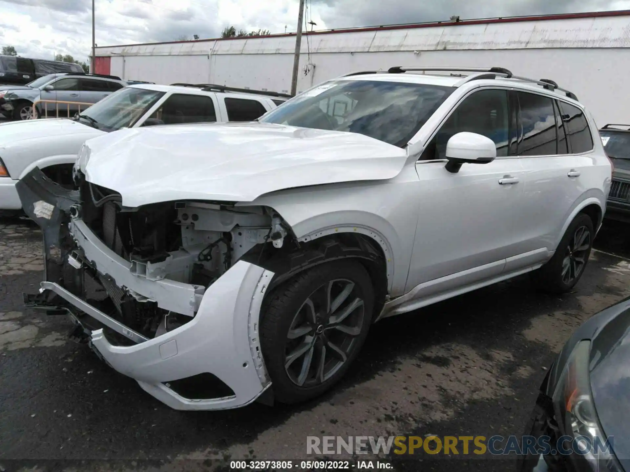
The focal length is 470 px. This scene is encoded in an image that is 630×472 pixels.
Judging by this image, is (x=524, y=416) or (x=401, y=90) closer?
(x=524, y=416)

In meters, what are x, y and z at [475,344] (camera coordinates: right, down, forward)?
(1.23, 0.83, 3.62)

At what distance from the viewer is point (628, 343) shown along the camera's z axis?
180 centimetres

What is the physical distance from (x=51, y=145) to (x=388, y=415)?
4.28m

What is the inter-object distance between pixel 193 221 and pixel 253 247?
346 mm

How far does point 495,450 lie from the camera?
249 cm

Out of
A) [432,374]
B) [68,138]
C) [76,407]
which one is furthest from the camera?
[68,138]

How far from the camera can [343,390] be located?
2822 mm

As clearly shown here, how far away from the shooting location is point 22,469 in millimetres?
2061

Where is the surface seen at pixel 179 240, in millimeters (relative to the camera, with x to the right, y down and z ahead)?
(-691, 23, 2418)

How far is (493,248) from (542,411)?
182cm

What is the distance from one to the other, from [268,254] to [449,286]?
1.62 m

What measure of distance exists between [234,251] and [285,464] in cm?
104

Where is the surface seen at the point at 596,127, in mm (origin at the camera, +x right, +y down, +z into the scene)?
(2806, -1083, 4707)

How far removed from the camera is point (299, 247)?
2281 millimetres

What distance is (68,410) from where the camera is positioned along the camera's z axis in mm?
2439

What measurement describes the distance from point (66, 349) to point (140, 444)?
1.10m

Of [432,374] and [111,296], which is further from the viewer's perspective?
[432,374]

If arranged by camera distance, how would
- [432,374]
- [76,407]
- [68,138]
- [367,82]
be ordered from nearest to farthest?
[76,407], [432,374], [367,82], [68,138]

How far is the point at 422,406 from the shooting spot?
276cm

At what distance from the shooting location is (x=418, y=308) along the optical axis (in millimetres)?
3699

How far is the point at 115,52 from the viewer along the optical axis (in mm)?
40844

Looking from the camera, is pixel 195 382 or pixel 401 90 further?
pixel 401 90
